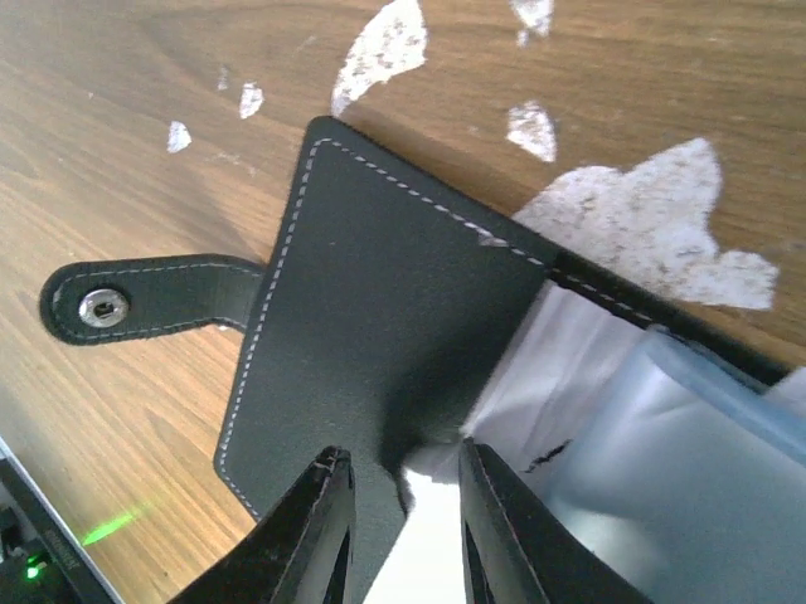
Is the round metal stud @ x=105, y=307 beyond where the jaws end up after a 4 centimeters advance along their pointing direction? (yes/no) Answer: no
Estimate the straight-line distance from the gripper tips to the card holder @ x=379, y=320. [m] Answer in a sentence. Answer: The separation between the fingertips and the card holder @ x=379, y=320 measures 0.030 meters.
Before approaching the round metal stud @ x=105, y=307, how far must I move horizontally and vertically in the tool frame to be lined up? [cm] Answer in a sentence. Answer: In the tool frame, pointing the fingers straight at the round metal stud @ x=105, y=307 calls for a shift of 6.8 centimeters to the left and 2.2 centimeters up.
